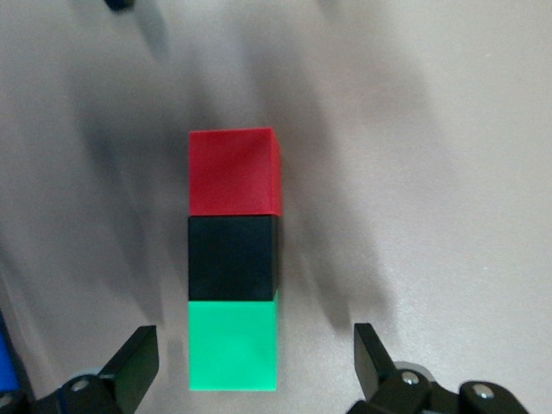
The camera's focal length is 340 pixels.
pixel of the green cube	x=232, y=343
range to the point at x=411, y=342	15.9 cm
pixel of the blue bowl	blue bowl not visible
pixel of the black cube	x=232, y=257
